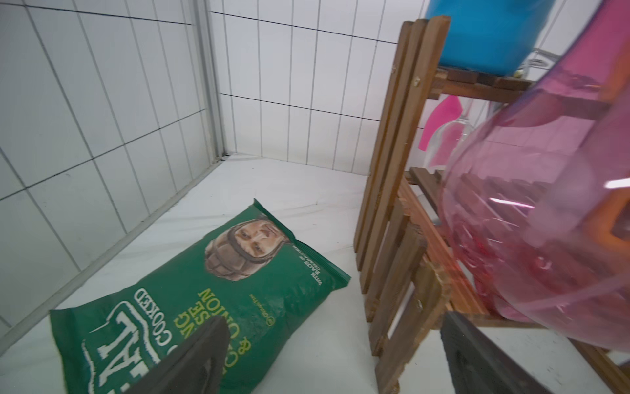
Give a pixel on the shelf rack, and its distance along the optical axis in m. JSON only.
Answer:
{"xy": [389, 190], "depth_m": 0.214}

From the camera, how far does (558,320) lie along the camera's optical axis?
4.70 inches

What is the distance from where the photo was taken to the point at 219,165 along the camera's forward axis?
546mm

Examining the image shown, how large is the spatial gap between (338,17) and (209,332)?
544 mm

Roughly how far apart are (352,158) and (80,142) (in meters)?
0.518

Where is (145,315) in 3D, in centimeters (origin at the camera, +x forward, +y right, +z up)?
(19.9, -16.0, -10.0)

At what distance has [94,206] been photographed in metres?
0.334

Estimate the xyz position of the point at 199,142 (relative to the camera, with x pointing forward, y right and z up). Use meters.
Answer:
(0.558, -0.309, 0.128)

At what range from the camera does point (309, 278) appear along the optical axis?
25.1cm

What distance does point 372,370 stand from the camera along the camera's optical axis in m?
0.236

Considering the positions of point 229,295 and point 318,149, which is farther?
point 318,149

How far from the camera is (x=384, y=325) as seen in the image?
0.701 feet

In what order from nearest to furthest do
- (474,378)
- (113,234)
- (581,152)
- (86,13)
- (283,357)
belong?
1. (474,378)
2. (581,152)
3. (283,357)
4. (86,13)
5. (113,234)

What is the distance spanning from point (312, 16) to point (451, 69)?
0.399 m

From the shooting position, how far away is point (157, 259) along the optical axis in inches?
12.18

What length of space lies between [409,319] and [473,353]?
11.2 centimetres

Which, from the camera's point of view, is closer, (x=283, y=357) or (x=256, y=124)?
(x=283, y=357)

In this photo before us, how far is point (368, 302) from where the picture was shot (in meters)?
0.270
